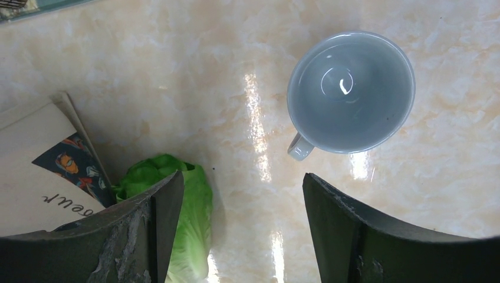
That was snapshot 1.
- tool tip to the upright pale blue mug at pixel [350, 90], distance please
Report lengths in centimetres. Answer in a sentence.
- It measures 15.9 centimetres.
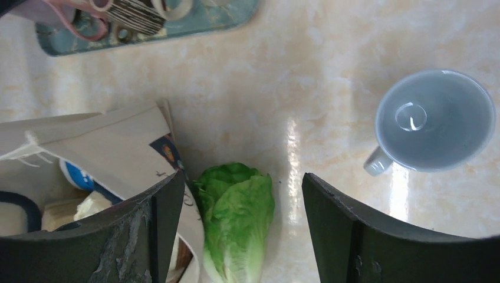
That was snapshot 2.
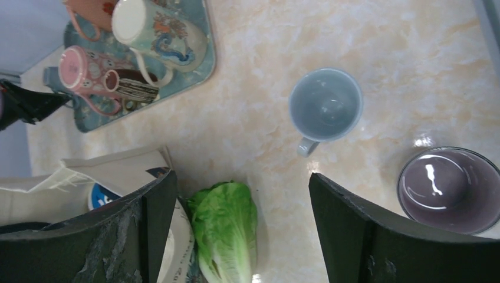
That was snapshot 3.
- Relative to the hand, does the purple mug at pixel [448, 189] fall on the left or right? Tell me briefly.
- Hmm, right.
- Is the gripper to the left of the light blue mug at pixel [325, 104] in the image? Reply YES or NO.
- YES.
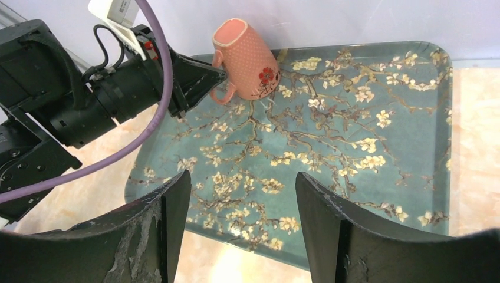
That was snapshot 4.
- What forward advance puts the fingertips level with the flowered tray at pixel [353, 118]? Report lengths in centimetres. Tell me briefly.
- 16.2 centimetres in the pointing direction.
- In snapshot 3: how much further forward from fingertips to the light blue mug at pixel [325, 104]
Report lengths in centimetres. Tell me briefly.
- 19.9 centimetres ahead.
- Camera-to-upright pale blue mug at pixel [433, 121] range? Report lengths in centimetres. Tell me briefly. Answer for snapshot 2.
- Estimated at 26.7 centimetres.
